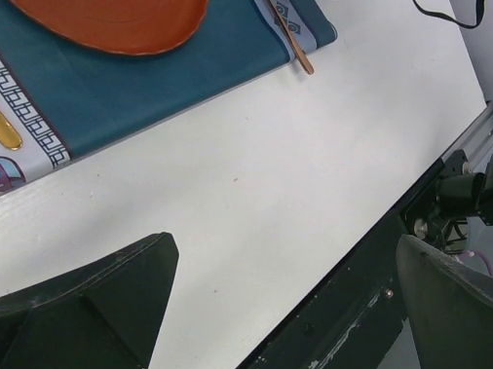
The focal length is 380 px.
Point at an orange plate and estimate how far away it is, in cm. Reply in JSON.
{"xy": [118, 7], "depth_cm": 30.5}
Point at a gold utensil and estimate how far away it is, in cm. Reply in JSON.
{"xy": [302, 57], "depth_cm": 40.6}
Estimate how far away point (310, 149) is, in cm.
42.5
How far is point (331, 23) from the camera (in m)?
0.44
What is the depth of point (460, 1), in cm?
67.0
